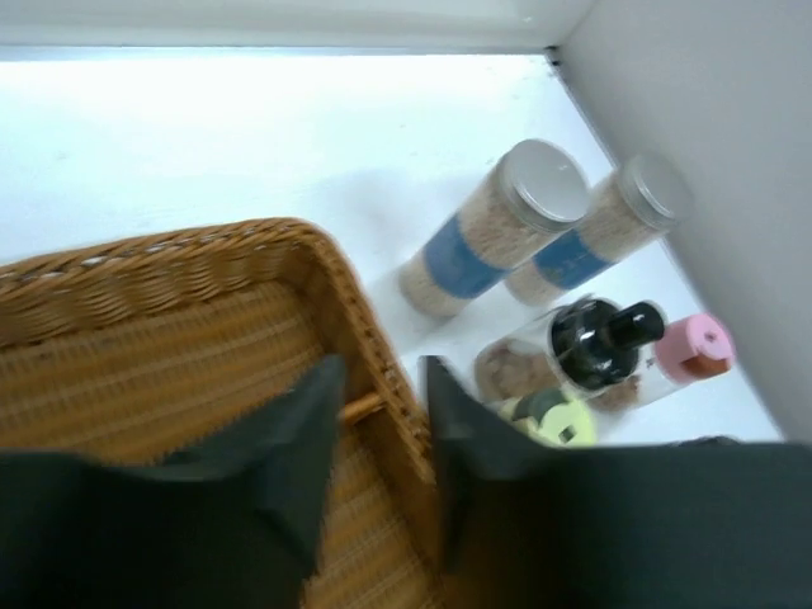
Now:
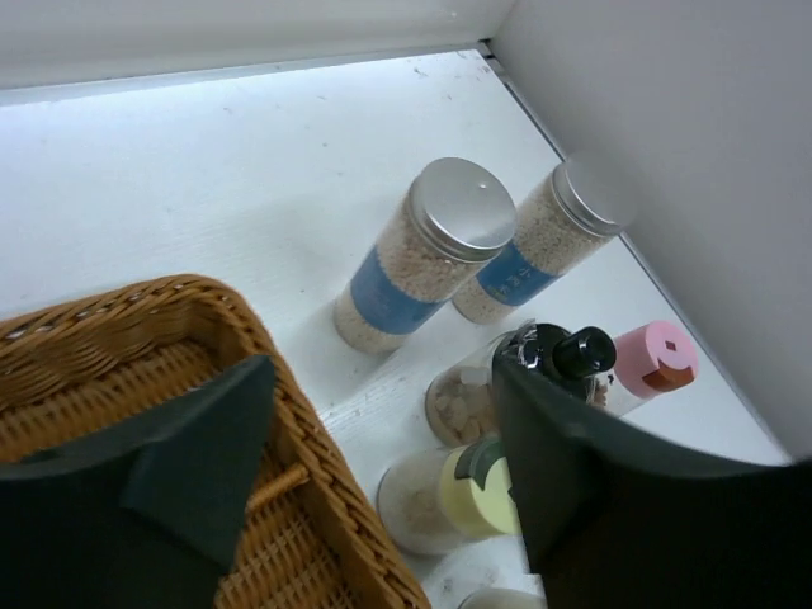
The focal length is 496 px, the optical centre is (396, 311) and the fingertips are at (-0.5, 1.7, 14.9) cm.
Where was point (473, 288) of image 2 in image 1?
[529, 269]
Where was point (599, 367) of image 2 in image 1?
[651, 338]
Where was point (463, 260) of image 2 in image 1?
[540, 230]
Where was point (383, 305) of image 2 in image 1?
[456, 268]
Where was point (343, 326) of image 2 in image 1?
[410, 288]
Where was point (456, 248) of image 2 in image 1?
[535, 217]
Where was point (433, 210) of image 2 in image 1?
[520, 182]
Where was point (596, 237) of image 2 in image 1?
[653, 229]
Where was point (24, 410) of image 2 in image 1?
[141, 319]
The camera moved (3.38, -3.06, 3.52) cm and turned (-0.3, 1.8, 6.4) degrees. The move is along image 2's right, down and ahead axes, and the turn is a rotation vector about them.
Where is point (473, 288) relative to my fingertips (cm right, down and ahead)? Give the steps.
Match in image 1: (529, 269)
Lens distortion: small
With the camera's turn undone = (529, 269) rotated by (0.3, -1.8, -6.4) degrees = (507, 253)
Disparity in y = 253 − 288 = -35 px
Pixels from centre = 253 − 311 = -58 px
Depth = (focal length × move down − pixels from centre × move ahead) ÷ disparity = (496 × (-3.06) − (-58) × 3.52) ÷ (-35) = (-1517.76 − (-204.16)) ÷ (-35) = -1313.6 ÷ (-35) = 37.5 cm
Right of the camera = (x − centre x) × depth ÷ focal length = (473 − 396) × 37.5 ÷ 496 = 5.8 cm
Down from the camera = (y − centre y) × depth ÷ focal length = (288 − 311) × 37.5 ÷ 496 = -1.7 cm
From the fingertips = (right, down, depth) − fingertips = (5.8, -1.7, 37.5) − (-0.5, 1.7, 14.9) = (6.3, -3.4, 22.6) cm
Between the fingers? no
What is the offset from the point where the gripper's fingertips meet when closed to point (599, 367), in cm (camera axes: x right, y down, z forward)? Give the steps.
Match in image 1: (651, 338)
Lens distortion: small
With the camera's turn undone = (651, 338) rotated by (0.3, -1.8, -6.4) degrees = (633, 308)
Disparity in y = 308 − 367 = -59 px
Pixels from centre = 308 − 311 = -3 px
Depth = (focal length × move down − pixels from centre × move ahead) ÷ disparity = (496 × (-3.06) − (-3) × 3.52) ÷ (-59) = (-1517.76 − (-10.56)) ÷ (-59) = -1507.2 ÷ (-59) = 25.5 cm
Right of the camera = (x − centre x) × depth ÷ focal length = (599 − 396) × 25.5 ÷ 496 = 10.4 cm
Down from the camera = (y − centre y) × depth ÷ focal length = (367 − 311) × 25.5 ÷ 496 = 2.9 cm
From the fingertips = (right, down, depth) − fingertips = (10.4, 2.9, 25.5) − (-0.5, 1.7, 14.9) = (10.9, 1.2, 10.6) cm
Between the fingers? no
